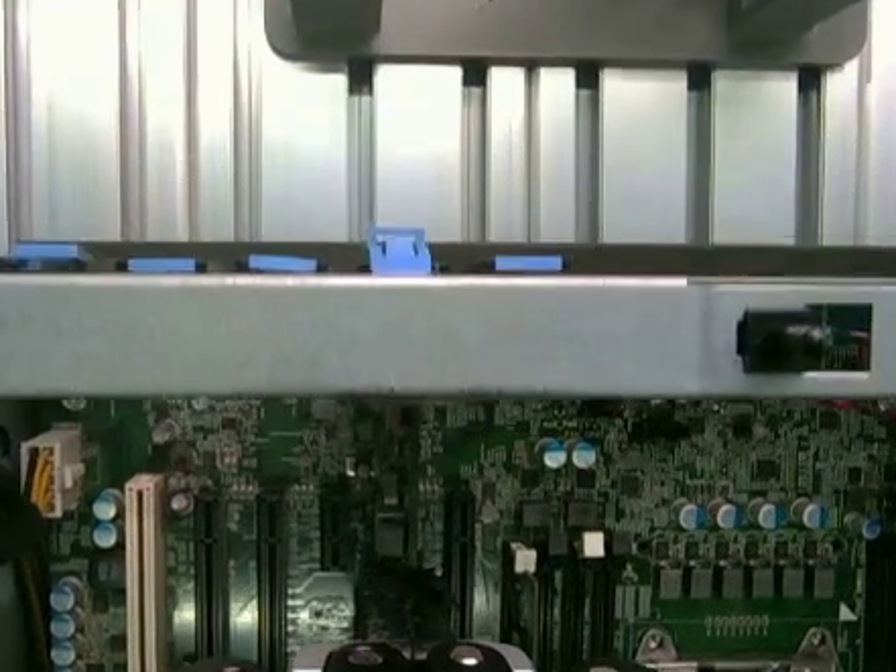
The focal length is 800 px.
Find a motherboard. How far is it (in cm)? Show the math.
Position in the image: (689, 539)
Edges: (52, 560), (866, 573)
Size in pixels = √((866 − 52)² + (573 − 560)²) = 814 px
Physical size ≈ 27.3 cm
Depth = focal length × physical size / size in pixels = 800 × 27.3 / 814 = 26.8 cm
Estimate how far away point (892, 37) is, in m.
0.28
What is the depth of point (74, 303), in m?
0.11
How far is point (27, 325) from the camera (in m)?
0.11
